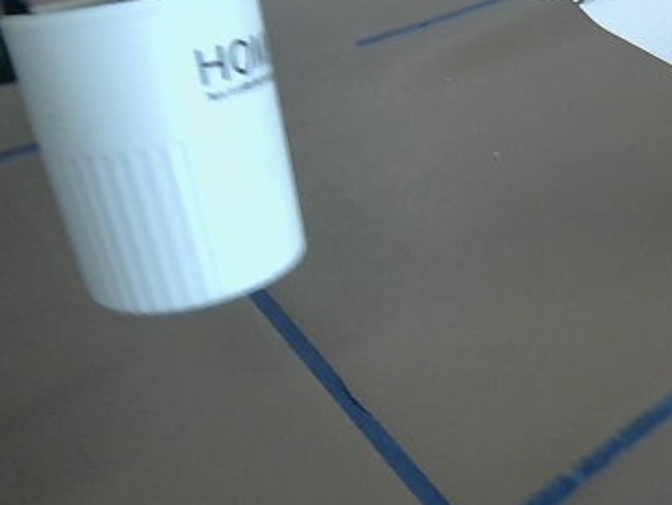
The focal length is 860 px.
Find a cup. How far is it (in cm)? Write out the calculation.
Location: (149, 86)
Opposite edges: (47, 171), (280, 126)
Apparent size = √((280 - 47)² + (171 - 126)²) = 237 px
Actual size ≈ 8.1 cm
Distance = focal length · actual size / apparent size = 860 · 8.1 / 237 = 29.4 cm
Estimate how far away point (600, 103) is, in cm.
65.6
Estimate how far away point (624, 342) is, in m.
0.467
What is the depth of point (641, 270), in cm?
51.3
